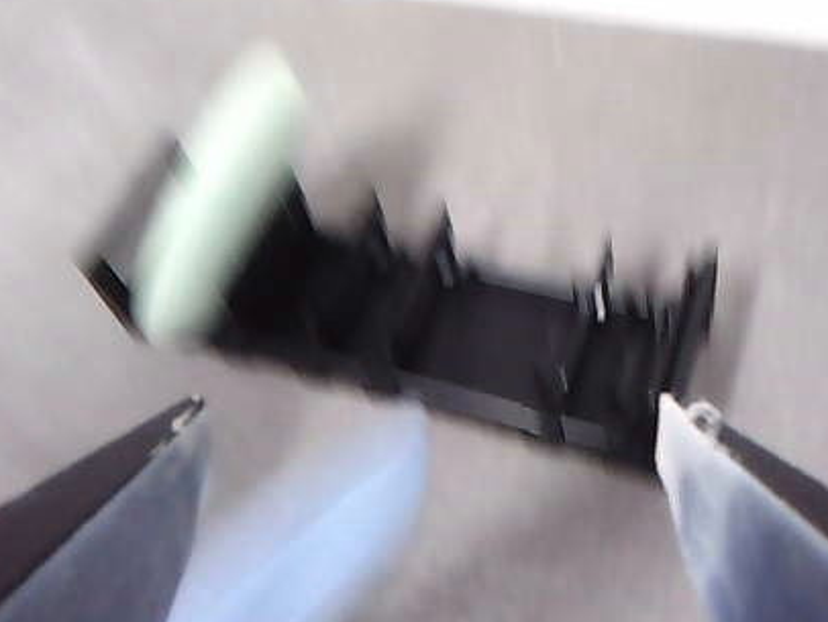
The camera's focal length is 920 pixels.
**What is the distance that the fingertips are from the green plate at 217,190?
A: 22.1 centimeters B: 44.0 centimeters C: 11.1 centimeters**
B: 44.0 centimeters

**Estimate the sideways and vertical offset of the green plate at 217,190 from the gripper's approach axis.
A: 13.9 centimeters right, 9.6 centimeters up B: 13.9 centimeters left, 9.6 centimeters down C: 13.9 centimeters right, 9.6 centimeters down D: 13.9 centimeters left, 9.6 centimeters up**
B: 13.9 centimeters left, 9.6 centimeters down

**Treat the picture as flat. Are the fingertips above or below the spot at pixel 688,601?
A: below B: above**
B: above

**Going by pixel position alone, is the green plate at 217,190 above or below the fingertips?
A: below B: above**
B: above

